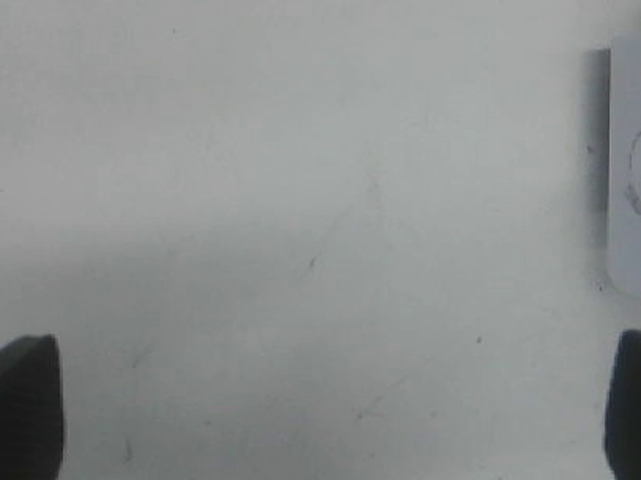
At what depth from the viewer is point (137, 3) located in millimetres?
229

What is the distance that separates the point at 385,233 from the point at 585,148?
0.092 m

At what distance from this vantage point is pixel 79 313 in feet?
0.789

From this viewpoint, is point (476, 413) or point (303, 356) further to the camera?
point (476, 413)

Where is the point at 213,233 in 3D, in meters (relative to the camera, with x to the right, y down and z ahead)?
(-0.034, -0.002, 0.252)

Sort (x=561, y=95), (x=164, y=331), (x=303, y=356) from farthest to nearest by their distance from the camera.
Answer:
(x=561, y=95) → (x=303, y=356) → (x=164, y=331)

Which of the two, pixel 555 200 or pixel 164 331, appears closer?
pixel 164 331

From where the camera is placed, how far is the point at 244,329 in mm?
262

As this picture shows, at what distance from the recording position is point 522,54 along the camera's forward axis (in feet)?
0.937

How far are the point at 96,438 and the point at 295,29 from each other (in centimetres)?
14.2

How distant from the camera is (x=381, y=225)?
27.6 cm

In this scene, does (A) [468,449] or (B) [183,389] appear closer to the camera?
(B) [183,389]

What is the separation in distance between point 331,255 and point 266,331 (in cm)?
3.3

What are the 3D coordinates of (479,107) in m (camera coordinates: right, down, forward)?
(0.058, -0.048, 0.282)

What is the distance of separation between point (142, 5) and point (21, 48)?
1.42 inches

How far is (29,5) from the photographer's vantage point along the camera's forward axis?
21.8 centimetres

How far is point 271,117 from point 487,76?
84 millimetres

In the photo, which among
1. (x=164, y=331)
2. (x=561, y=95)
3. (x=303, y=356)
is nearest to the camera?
(x=164, y=331)

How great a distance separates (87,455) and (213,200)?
0.285 ft

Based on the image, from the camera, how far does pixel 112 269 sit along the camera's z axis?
0.793ft

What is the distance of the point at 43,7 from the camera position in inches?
8.64

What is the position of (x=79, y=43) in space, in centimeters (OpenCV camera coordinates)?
(-6.9, -5.7, 22.5)

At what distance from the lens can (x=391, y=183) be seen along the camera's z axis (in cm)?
27.4
